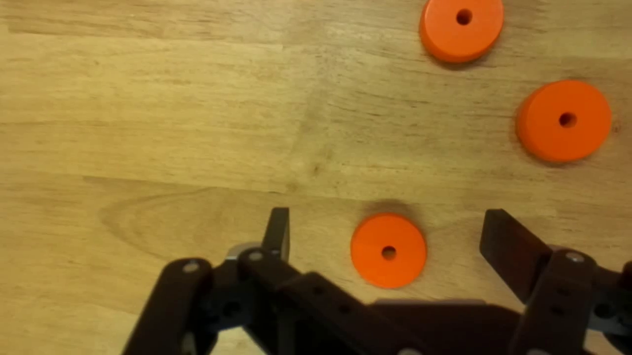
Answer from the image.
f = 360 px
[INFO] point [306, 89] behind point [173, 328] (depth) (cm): 10
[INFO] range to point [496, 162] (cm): 18
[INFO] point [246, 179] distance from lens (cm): 19
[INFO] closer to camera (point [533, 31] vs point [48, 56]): point [533, 31]
